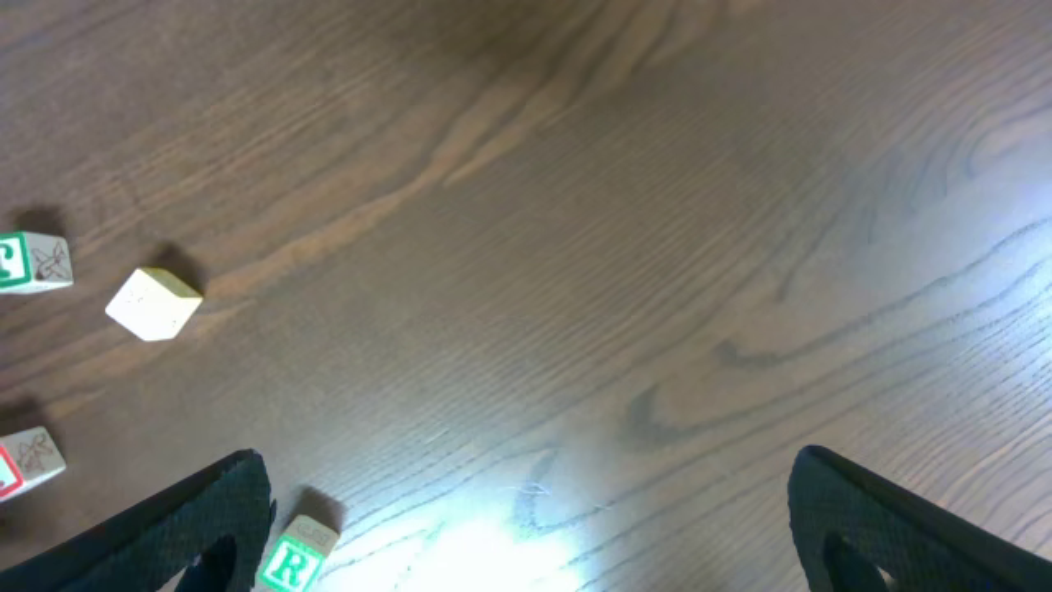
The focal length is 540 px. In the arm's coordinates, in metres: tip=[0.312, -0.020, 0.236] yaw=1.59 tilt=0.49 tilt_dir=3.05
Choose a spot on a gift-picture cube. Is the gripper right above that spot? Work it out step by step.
Gift-picture cube: at (30, 457)
Spot straight below the gripper: (498, 370)
Error right in the image ~ -0.266 m
Error up in the image ~ -0.050 m
Image right, in the arm's axes = (cos(yaw), sin(yaw)) = (cos(1.59), sin(1.59)) = (-0.019, 1.000)
Image up, in the arm's axes = (-sin(yaw), cos(yaw)) = (-1.000, -0.019)
Move = error right * image right + error up * image up = -0.266 * (-0.019, 1.000) + (-0.050) * (-1.000, -0.019) = (0.055, -0.265) m
Goal = tip + move = (0.312, -0.020) + (0.055, -0.265) = (0.367, -0.285) m
Distance to move = sqrt(0.055**2 + (-0.265)**2) = 0.271 m
Lined up (within 0.02 m)? 0.271 >= 0.02, so no
